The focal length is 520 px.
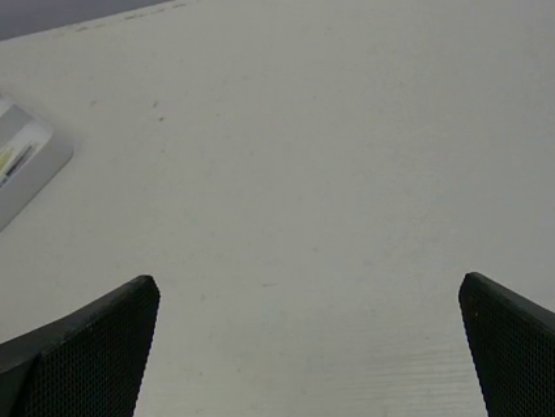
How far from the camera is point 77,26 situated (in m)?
0.734

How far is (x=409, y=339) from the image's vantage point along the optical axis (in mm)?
399

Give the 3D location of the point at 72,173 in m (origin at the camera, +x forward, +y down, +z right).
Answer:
(0.597, -0.040, -0.231)

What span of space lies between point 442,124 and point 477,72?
0.072 metres

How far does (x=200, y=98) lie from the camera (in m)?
0.595

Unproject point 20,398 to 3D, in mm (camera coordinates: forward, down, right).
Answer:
(85, 30, -41)

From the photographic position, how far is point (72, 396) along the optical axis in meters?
0.101

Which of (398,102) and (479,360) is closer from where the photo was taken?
(479,360)

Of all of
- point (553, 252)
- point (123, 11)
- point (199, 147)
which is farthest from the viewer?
point (123, 11)

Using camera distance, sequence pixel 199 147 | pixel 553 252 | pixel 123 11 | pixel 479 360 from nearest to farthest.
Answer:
1. pixel 479 360
2. pixel 553 252
3. pixel 199 147
4. pixel 123 11

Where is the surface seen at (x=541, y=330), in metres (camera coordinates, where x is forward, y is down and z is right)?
(0.096, 0.024, 0.051)

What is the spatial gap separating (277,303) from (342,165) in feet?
0.483

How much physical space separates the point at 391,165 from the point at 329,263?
4.38 inches

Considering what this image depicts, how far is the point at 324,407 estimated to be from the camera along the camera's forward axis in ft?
1.293

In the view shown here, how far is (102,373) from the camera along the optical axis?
0.115 metres

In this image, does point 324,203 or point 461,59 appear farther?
point 461,59

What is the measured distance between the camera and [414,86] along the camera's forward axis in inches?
20.25

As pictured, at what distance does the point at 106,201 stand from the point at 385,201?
0.297 meters

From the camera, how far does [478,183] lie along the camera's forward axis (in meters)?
0.444

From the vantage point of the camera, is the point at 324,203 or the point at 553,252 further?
the point at 324,203

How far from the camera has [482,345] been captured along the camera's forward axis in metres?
0.129

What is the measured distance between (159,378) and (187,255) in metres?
0.114

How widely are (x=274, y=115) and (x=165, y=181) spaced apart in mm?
135
